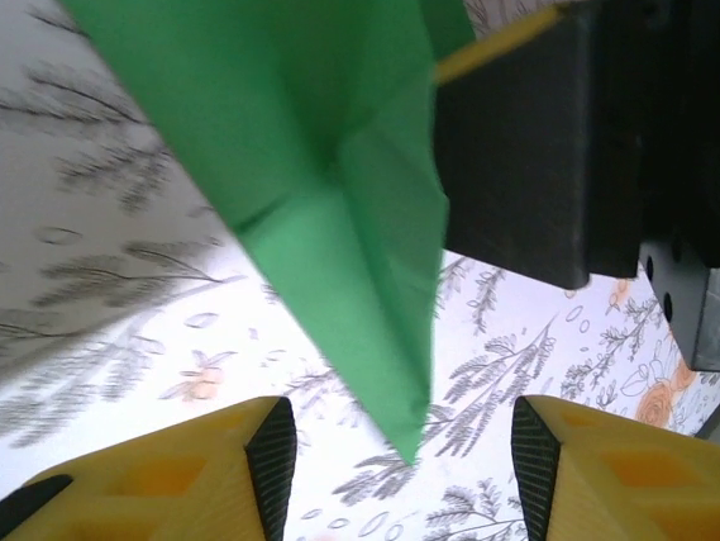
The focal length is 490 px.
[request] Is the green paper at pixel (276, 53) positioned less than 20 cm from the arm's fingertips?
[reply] Yes.
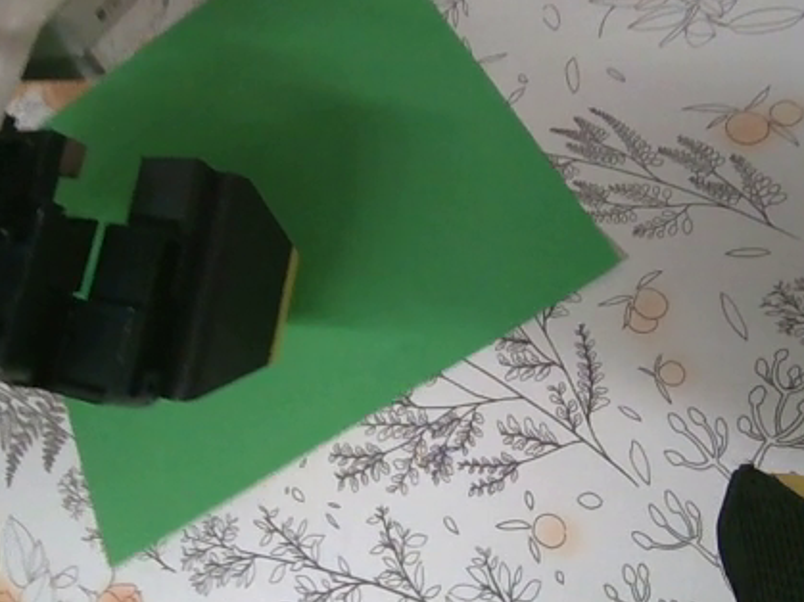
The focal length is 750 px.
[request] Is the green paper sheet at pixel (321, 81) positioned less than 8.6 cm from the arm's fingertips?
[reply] No.
